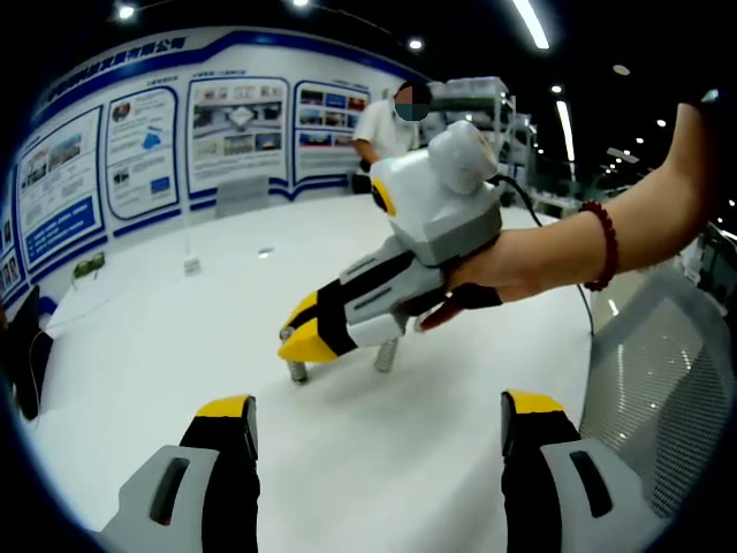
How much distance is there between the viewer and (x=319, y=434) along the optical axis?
15.6 cm

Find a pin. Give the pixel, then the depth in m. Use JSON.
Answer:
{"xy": [297, 371], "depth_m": 0.194}

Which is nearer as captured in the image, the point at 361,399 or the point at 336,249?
the point at 361,399

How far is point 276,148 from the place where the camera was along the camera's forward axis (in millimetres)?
1883

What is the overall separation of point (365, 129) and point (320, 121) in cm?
109.0

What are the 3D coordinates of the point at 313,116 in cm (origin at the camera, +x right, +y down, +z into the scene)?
(-60.3, -164.7, 197.6)

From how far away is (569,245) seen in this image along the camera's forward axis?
4.94 inches

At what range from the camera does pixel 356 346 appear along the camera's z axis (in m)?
0.16

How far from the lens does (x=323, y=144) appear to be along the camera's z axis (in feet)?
7.19

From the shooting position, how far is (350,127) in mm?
2311

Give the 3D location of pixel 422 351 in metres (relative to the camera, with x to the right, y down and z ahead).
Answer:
(0.050, 0.073, 0.245)

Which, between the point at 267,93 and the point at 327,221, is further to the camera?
the point at 267,93

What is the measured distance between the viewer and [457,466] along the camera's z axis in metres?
0.13

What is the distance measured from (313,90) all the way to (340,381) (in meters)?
2.63

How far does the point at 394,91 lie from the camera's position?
8.064 feet

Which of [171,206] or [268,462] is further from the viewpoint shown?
[171,206]

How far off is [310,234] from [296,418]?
20.23 inches

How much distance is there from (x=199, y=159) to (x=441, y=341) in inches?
86.11
